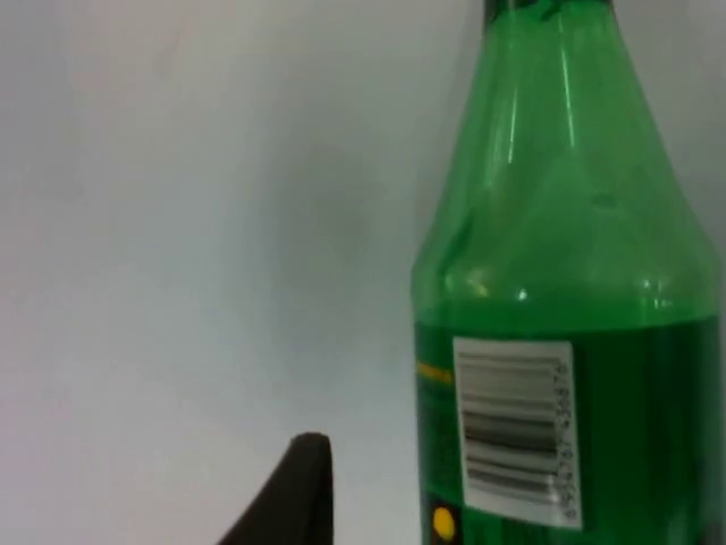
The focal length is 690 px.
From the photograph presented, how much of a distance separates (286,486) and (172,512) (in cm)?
11.6

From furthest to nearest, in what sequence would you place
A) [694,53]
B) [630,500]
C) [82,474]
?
1. [82,474]
2. [694,53]
3. [630,500]

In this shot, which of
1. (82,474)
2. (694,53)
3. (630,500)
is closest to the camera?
(630,500)

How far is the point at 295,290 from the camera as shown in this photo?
0.188 m

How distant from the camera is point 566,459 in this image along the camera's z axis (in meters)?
0.125

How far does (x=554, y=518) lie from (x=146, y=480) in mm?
118

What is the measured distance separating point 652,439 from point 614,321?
22 mm

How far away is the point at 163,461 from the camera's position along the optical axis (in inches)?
7.67

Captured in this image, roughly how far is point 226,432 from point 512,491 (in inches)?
3.53

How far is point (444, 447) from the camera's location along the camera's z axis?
0.460 ft

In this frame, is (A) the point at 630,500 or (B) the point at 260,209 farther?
(B) the point at 260,209

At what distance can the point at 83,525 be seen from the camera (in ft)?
0.650

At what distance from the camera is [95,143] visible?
0.624 feet

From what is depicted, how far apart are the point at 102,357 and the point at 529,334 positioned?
0.406 feet

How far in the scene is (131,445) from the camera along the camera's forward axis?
7.69 inches

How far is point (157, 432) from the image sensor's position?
0.638ft

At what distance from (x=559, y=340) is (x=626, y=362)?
12mm

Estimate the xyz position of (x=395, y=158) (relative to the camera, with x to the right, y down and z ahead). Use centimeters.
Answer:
(0.9, -3.5, 18.3)

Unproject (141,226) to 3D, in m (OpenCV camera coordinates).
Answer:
(-0.060, -0.018, 0.191)

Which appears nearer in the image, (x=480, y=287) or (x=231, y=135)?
(x=480, y=287)

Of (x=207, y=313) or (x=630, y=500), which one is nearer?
(x=630, y=500)

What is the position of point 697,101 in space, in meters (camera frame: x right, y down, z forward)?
(0.084, -0.048, 0.175)

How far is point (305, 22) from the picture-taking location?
0.599 ft
